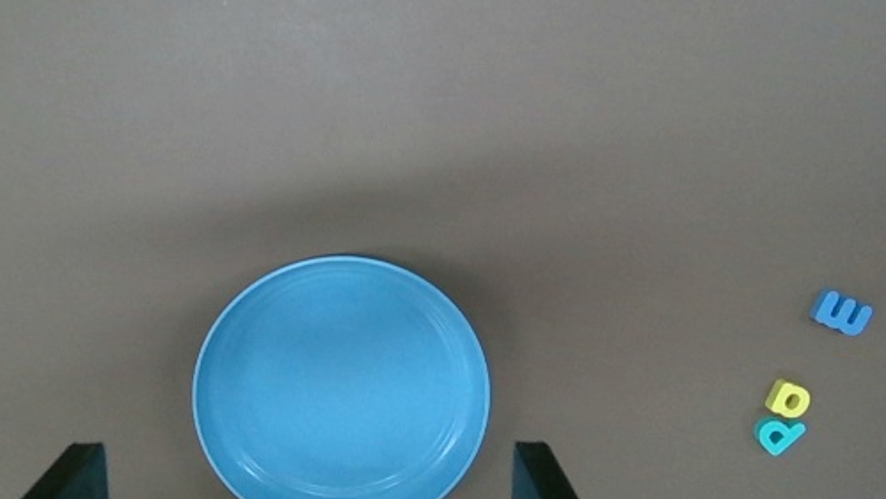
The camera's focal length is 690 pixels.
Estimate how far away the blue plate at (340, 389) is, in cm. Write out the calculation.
Actual size ≈ 19.6 cm
Edges: (194, 396), (489, 396)
Size in the image = 489 - 194 = 295 px
Depth = focal length · actual size / size in the image = 690 · 19.6 / 295 = 45.8 cm
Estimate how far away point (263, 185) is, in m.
0.46
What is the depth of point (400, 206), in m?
0.46
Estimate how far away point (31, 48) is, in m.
0.44
